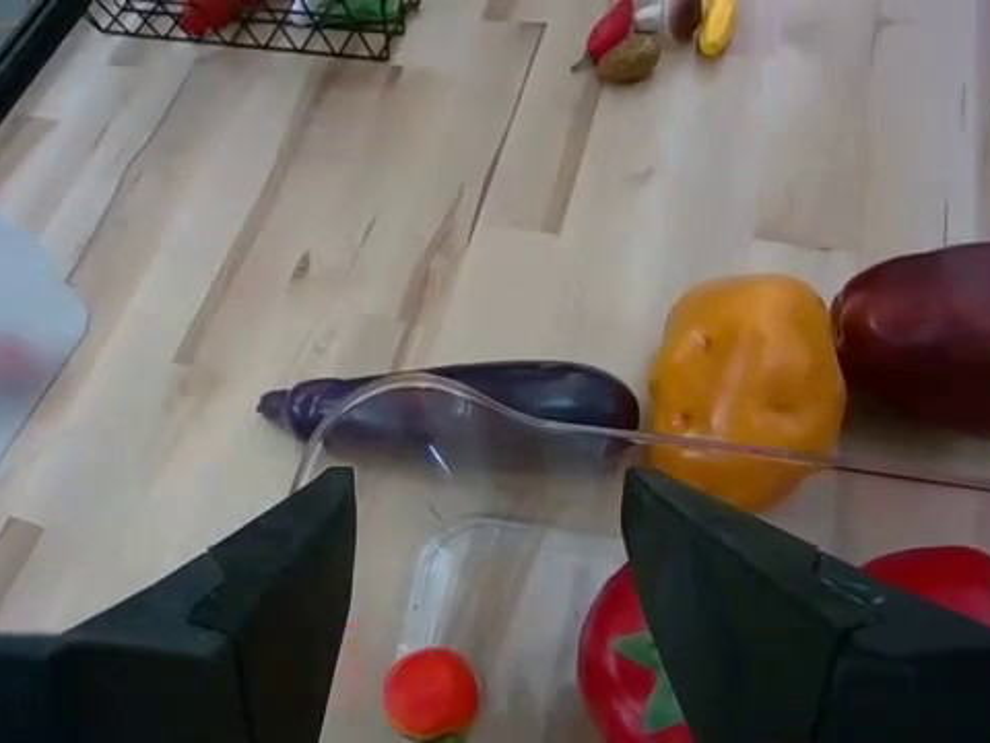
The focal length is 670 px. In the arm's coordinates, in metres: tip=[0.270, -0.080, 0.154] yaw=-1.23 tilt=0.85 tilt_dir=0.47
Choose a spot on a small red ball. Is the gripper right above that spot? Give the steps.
Small red ball: at (434, 692)
Spot straight below the gripper: (522, 630)
Gap right in the picture ≈ -0.030 m
Gap up in the picture ≈ -0.023 m
Picture right, in the arm's axes = (cos(yaw), sin(yaw)) = (cos(-1.23), sin(-1.23)) = (0.334, -0.942)
Picture up, in the arm's axes = (-sin(yaw), cos(yaw)) = (0.942, 0.334)
Move = gap right * picture right + gap up * picture up = -0.030 * (0.334, -0.942) + (-0.023) * (0.942, 0.334) = (-0.032, 0.021) m
Goal = tip + move = (0.270, -0.080) + (-0.032, 0.021) = (0.238, -0.059) m
Length of the move = sqrt((-0.032)^2 + 0.021^2) = 0.038 m
Lined up (within 0.02 m)? 0.038 >= 0.02, so no
